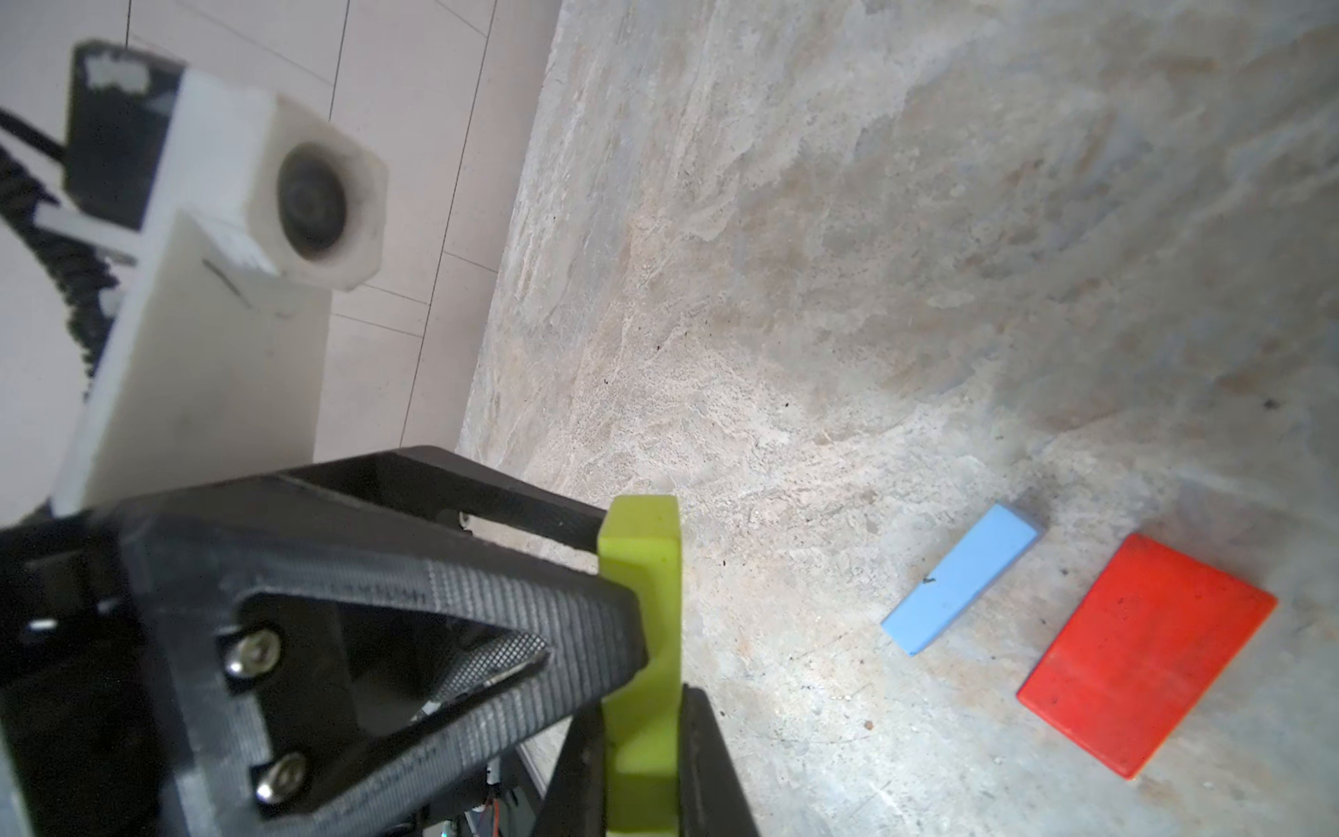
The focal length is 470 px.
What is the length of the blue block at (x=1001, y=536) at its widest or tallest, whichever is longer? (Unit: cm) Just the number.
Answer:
6.0
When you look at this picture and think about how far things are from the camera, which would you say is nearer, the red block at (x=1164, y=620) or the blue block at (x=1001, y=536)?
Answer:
red block
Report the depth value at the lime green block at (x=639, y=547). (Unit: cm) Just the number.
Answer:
8.2
